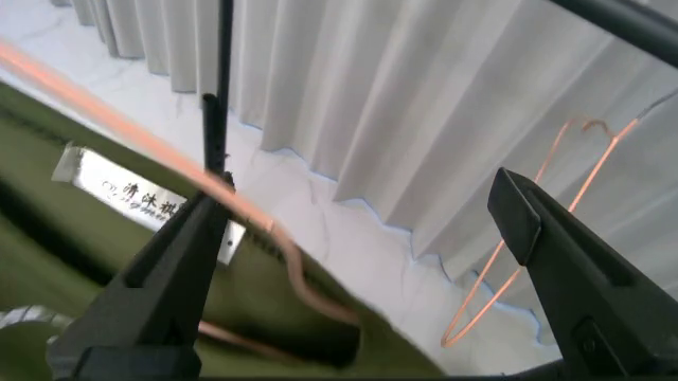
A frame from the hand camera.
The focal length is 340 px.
1. ok so the surface at <402, 56> and the surface at <309, 38>, which one is further away from the camera in this shot
The surface at <309, 38>.
2. So how far away from us is the surface at <441, 338> in this picture? A rough figure will do.
Approximately 1218 mm.
3. How far off is the surface at <250, 16> from whoever took this picture? A rough figure will do.
Approximately 1203 mm.
4. How far back from the surface at <506, 49> is the surface at <329, 259> along the optical axis? A rough figure will do.
Approximately 456 mm.
5. The surface at <441, 338> is how far from the surface at <250, 16>? A rough figure will do.
Approximately 1318 mm.
6. How far back from the lens is the surface at <645, 205>? A rough figure will do.
Approximately 890 mm.
